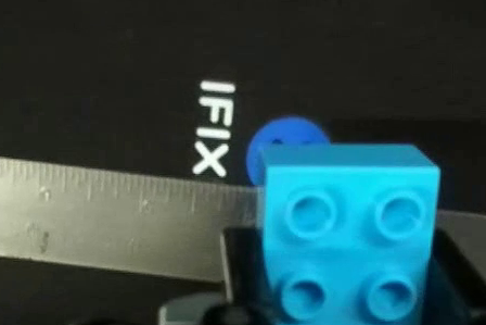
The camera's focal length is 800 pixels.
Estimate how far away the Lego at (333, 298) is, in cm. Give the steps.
Physical span: about 2.9 cm
Opposite edges: (268, 295), (420, 302)
Span in the image = sqrt((420 - 268)^2 + (302 - 295)^2) = 152 px
Depth = focal length * physical span / span in the image = 800 * 2.9 / 152 = 15.3 cm
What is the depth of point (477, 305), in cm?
13.8
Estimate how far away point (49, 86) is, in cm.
20.6
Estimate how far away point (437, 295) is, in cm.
15.5
